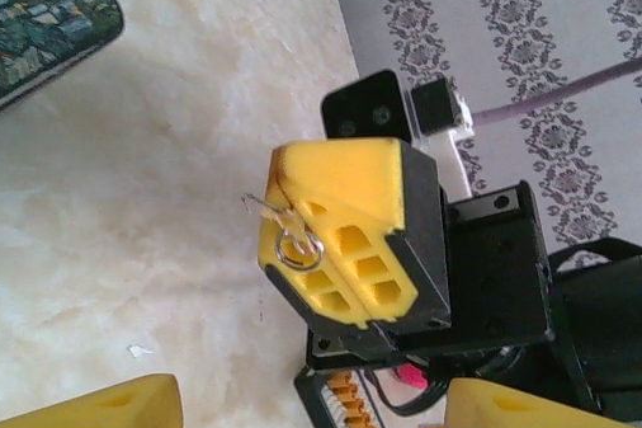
How far are the pincers' tips from the black connector board near (336, 399)? Tell me briefly. Close to 322 mm.
